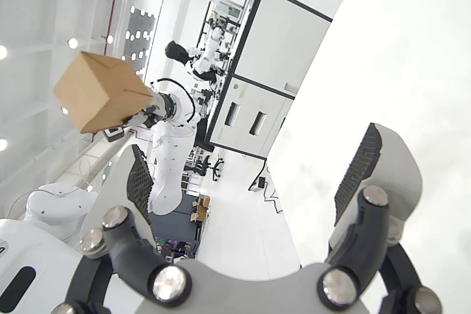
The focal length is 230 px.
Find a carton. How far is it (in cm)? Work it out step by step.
Pixel: (101, 90)
Edges: (76, 56), (122, 121)
Apparent size = √((122 - 76)² + (121 - 56)²) = 80 px
True size ≈ 10.6 cm
Distance = focal length · true size / apparent size = 230 · 10.6 / 80 = 30.5 cm
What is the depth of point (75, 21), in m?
3.97
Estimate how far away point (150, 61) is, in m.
5.70
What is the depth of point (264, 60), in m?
0.98
